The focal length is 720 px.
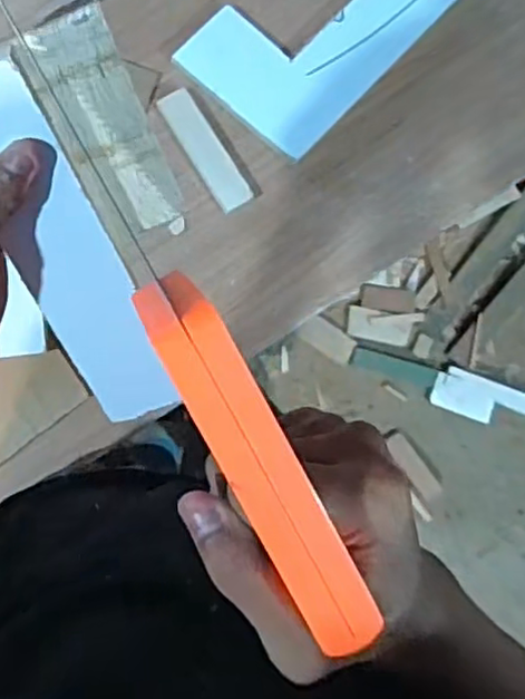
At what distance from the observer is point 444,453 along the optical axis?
5.058 feet

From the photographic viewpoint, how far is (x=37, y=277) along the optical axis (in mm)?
321

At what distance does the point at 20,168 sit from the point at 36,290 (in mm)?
68

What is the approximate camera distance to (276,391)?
59.08 inches

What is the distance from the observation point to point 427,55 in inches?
29.69

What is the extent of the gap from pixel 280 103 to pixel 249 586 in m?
0.565

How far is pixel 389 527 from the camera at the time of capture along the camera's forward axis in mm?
267

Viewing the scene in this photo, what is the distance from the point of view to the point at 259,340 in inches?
29.50

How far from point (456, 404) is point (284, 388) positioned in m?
0.330

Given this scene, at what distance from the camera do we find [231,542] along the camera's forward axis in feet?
0.867

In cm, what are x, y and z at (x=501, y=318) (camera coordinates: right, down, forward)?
(45.9, -7.8, 155.3)

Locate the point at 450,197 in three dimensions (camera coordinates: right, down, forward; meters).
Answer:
(0.189, -0.160, 0.768)

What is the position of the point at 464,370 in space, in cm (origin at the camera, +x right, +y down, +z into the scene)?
(38.0, 2.5, 153.8)

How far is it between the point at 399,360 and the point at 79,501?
1.076 m

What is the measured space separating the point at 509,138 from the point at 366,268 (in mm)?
209

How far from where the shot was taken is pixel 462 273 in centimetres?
152.7

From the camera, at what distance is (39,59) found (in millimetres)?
270

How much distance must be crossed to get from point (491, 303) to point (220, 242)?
0.960 metres
